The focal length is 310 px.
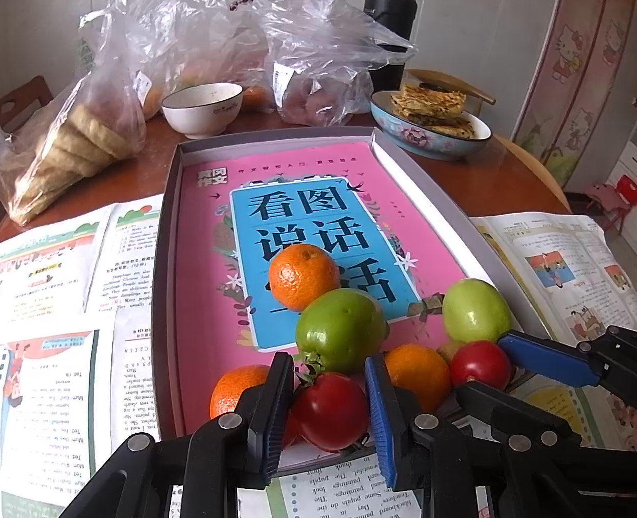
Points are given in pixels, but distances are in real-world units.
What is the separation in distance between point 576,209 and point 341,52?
2533 millimetres

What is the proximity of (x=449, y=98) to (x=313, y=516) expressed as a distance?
513 mm

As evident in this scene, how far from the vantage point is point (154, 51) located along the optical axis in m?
0.30

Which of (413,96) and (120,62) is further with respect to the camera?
(413,96)

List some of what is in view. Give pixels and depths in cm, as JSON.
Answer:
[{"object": "white bowl", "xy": [203, 108], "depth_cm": 32.8}, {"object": "red tomato", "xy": [331, 411], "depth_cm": 9.7}, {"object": "green fruit", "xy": [341, 331], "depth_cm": 13.6}, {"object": "grey shallow box", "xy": [166, 261], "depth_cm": 19.3}]

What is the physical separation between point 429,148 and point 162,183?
0.32 meters

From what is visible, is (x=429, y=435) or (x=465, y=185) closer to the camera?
(x=429, y=435)

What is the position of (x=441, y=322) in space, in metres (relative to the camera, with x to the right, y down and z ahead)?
(0.082, 0.042, 0.193)

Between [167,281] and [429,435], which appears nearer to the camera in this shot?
[429,435]

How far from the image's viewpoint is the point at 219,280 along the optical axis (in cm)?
20.4

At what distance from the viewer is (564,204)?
1.385 ft

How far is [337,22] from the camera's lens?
355mm

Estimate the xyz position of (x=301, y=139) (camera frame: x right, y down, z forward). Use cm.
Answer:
(-1.9, -13.3, 32.6)

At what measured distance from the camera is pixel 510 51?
0.99 meters

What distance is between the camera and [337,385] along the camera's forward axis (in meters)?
0.10

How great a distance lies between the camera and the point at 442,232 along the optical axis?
254mm

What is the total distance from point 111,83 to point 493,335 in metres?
0.47

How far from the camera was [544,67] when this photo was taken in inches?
41.03
